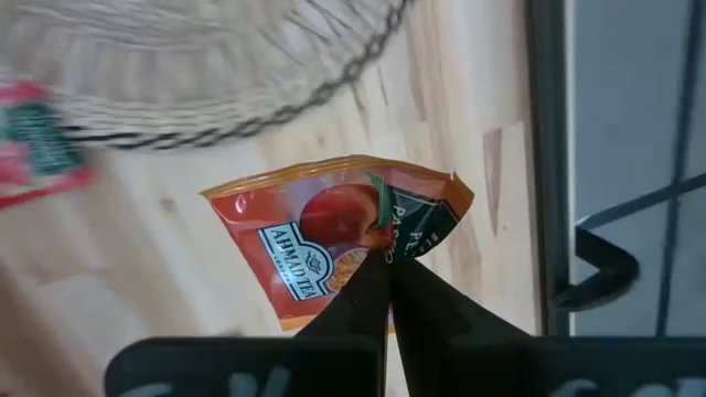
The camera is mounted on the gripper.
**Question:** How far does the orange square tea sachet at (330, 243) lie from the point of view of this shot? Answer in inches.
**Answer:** 4.2 inches

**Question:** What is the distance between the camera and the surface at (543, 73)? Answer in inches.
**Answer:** 11.5 inches

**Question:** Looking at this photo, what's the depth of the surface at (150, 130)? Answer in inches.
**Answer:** 9.1 inches

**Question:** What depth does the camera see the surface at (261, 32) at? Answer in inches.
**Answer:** 9.1 inches

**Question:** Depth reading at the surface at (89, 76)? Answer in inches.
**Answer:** 8.4 inches

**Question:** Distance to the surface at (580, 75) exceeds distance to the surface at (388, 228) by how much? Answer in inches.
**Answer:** 39.8 inches

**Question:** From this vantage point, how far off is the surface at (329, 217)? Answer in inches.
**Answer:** 4.0 inches

